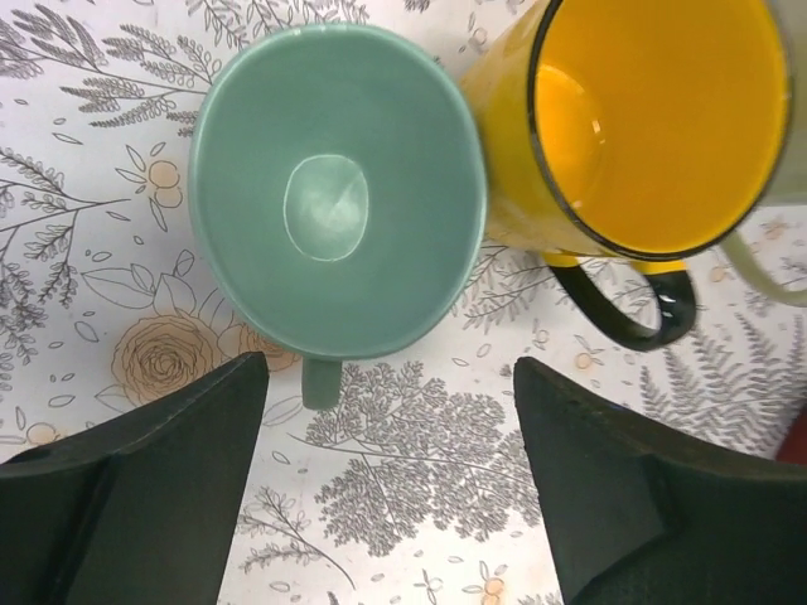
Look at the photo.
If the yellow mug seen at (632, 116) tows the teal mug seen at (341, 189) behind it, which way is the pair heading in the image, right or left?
right
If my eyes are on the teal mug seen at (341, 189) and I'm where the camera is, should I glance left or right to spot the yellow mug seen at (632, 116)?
right
